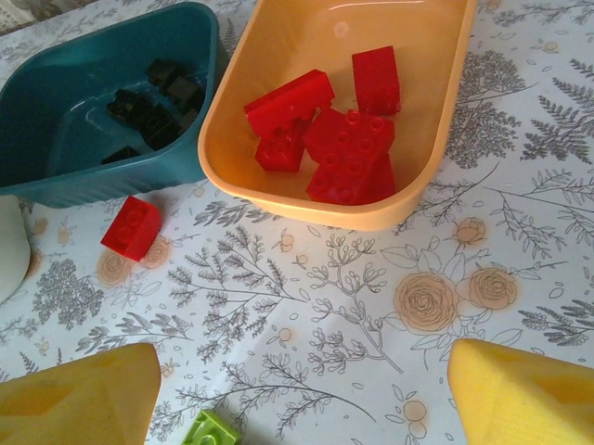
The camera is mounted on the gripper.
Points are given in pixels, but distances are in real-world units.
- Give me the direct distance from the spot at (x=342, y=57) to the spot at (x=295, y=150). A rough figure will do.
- about 11cm
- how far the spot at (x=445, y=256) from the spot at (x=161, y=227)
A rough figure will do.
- about 23cm
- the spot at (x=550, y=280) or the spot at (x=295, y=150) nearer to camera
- the spot at (x=550, y=280)
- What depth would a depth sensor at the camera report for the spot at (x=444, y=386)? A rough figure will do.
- about 21cm
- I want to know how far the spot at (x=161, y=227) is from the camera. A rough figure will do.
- about 32cm
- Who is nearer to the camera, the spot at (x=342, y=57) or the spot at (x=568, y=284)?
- the spot at (x=568, y=284)
